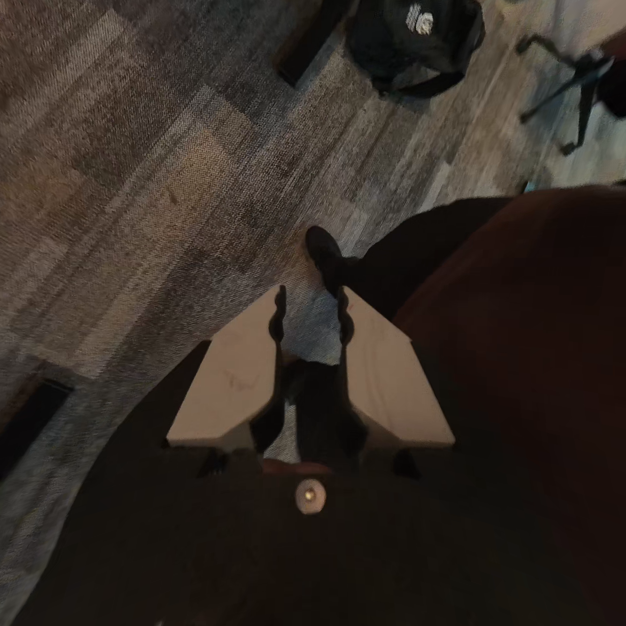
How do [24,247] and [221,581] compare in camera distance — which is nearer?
[221,581]

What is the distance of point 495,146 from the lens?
1409 millimetres

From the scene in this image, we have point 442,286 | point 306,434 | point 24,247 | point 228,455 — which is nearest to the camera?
point 228,455

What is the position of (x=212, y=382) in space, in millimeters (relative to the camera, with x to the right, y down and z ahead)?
(-30, 21, 78)

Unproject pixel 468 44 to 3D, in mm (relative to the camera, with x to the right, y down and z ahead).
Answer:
(578, -996, 975)

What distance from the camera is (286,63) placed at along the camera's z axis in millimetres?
972

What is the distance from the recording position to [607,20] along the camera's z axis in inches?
3.31

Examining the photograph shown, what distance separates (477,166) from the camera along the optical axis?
53.40 inches

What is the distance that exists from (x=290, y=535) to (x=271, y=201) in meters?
1.04

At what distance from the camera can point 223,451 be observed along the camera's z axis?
0.06 m

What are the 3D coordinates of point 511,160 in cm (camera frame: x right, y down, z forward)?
(109.5, -84.3, 145.0)

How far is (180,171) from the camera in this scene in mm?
868

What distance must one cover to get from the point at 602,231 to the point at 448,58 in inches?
52.68

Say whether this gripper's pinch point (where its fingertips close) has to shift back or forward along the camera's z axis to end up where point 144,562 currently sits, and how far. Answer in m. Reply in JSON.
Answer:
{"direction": "back", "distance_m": 0.110}

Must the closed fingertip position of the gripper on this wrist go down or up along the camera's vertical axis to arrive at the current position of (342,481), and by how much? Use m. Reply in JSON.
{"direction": "down", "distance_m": 0.048}

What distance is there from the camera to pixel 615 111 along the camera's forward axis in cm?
13.5

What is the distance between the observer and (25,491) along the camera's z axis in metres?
0.71

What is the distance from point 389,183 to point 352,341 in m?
1.26

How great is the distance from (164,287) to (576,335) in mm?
941

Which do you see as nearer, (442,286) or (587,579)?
(587,579)

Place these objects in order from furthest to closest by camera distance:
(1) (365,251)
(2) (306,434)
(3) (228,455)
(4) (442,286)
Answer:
(1) (365,251), (2) (306,434), (4) (442,286), (3) (228,455)

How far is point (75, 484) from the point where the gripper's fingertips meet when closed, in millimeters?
1030

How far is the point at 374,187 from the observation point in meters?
1.14

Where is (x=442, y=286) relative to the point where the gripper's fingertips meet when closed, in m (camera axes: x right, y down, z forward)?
(0.099, -0.005, 0.049)

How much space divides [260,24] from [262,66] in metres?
0.16

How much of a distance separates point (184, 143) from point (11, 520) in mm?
1187

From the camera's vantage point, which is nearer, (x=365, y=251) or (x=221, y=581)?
(x=221, y=581)
